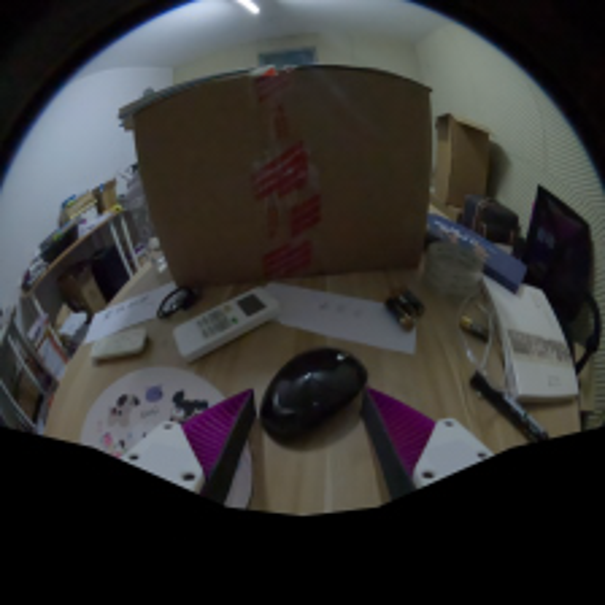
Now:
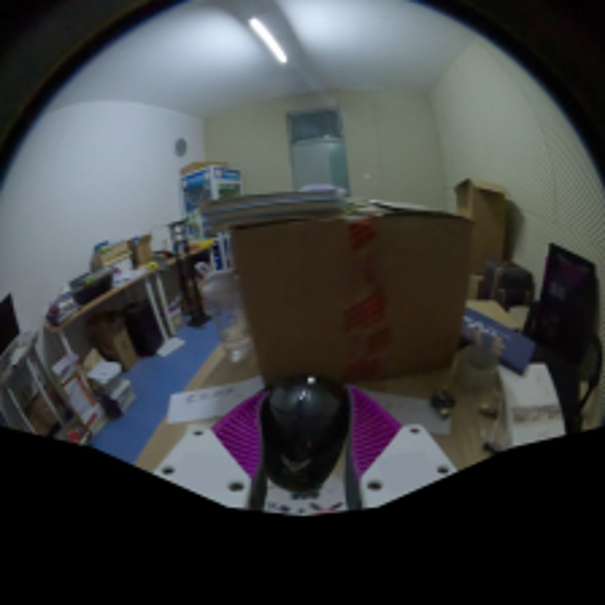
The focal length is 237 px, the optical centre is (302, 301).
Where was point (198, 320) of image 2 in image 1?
hidden
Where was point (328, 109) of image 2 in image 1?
[303, 49]
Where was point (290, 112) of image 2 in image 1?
[262, 52]
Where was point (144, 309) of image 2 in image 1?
[109, 252]
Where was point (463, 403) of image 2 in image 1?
[434, 312]
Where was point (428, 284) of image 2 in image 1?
[368, 143]
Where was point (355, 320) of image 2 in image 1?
[268, 186]
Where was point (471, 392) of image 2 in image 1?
[446, 302]
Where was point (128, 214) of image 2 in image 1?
[94, 166]
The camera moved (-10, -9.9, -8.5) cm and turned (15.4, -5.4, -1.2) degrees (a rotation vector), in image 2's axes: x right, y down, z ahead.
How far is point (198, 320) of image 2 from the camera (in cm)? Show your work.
Match in image 1: hidden, so can't triangulate
Depth by eye ≈ 249.8 cm
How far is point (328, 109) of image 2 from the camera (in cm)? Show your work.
Match in image 1: (303, 49)
Lens distortion: too large to triangulate
Depth by eye ≈ 284.2 cm
